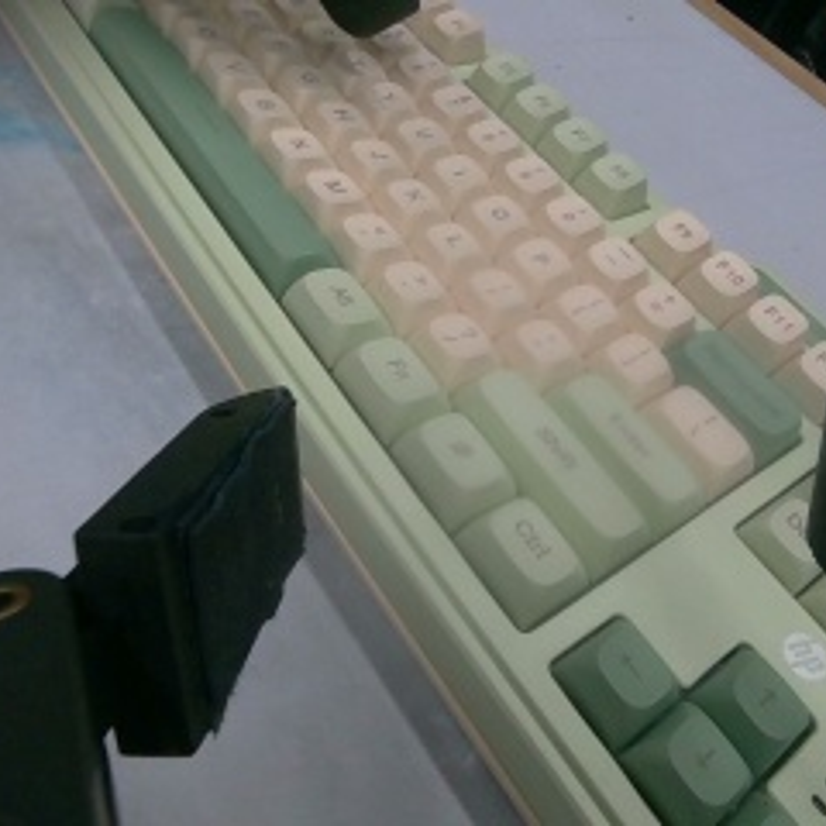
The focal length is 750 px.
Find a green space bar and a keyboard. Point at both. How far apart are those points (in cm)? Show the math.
Green space bar: at (283, 246), depth ≈ 17.4 cm
Keyboard: at (562, 373), depth ≈ 17.6 cm
Gap across the image ≈ 7.1 cm
Depth gap = 17.6 - 17.4 = 0.2 cm
Total distance = √(gap across the image² + depth gap²) = √(7.1² + 0.2²) = 7.1 cm
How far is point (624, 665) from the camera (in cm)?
13.3
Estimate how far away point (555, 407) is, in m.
0.172
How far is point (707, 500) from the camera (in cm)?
16.9
